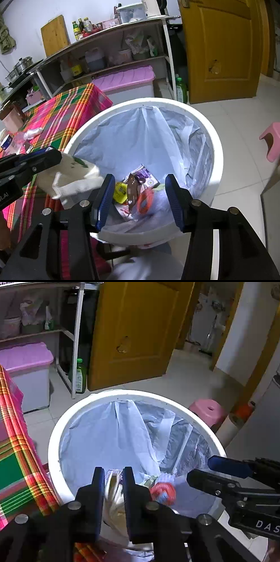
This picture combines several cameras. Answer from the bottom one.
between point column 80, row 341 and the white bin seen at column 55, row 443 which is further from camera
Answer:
Point column 80, row 341.
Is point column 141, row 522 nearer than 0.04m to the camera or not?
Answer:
No.
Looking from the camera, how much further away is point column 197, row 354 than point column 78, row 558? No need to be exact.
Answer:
2.70m.
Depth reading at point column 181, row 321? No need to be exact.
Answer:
1.30m.
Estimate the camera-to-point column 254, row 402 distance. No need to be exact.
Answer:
0.94m.
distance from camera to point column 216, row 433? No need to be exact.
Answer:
1.02m.
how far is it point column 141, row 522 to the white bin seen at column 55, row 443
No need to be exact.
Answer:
0.14m.
